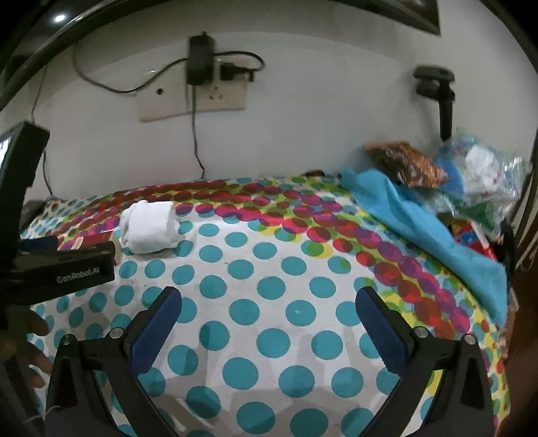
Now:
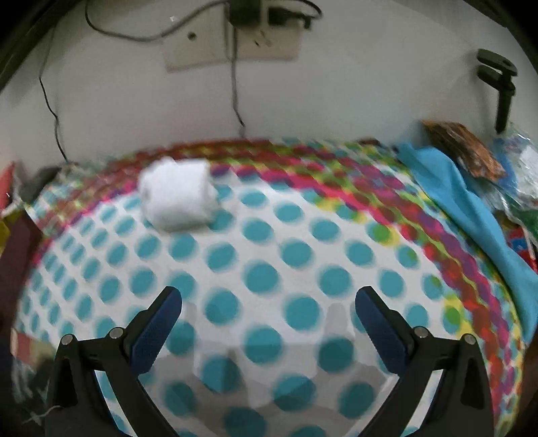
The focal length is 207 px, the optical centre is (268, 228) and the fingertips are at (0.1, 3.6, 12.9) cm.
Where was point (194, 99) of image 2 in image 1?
[162, 147]
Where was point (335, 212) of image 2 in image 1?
[275, 236]
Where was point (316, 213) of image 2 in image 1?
[259, 238]
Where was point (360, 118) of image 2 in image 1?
[305, 154]
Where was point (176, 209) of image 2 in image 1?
[149, 239]
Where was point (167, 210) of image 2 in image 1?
[142, 239]
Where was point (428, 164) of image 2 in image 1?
[366, 185]
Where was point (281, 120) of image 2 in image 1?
[236, 164]
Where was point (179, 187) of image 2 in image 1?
[151, 221]
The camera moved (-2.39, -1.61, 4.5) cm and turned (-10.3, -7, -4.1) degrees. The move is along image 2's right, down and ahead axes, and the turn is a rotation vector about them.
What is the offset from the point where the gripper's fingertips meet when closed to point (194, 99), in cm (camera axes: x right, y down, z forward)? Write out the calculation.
In image 1: (162, 147)
Lens distortion: too large to triangulate
Depth: about 23.1 cm
Right of the camera: about -10.2 cm
Down from the camera: about -17.6 cm
From the fingertips = (right, down, depth) - fingertips = (-10.2, -17.6, 23.1) - (0.1, 3.6, 12.9) = (-10.3, -21.2, 10.2) cm
Between the fingers? no
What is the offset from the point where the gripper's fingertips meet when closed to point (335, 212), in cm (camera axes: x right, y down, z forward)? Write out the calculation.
In image 1: (275, 236)
Lens distortion: too large to triangulate
Depth: about 17.8 cm
Right of the camera: about 6.0 cm
Down from the camera: about -1.4 cm
From the fingertips = (right, down, depth) - fingertips = (6.0, -1.4, 17.8) - (0.1, 3.6, 12.9) = (5.9, -5.0, 4.9) cm
Between the fingers? no
